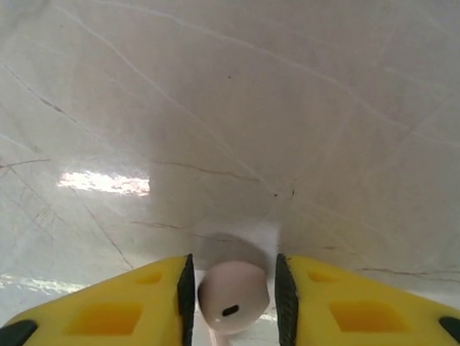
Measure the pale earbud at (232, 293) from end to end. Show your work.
Actual size ~ 1.7 cm
Endpoints: (227, 261), (239, 330)
Size in the image = sqrt((239 - 227)**2 + (330 - 261)**2) = 70 px
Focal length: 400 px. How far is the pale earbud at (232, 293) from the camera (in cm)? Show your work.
Depth = focal length * actual size / size in the image = 400 * 1.7 / 70 = 9.7 cm
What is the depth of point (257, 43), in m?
0.076
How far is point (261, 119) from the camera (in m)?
0.081
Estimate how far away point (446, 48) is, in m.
0.071
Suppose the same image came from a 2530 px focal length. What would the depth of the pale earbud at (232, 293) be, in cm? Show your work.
Depth = focal length * actual size / size in the image = 2530 * 1.7 / 70 = 61.4 cm
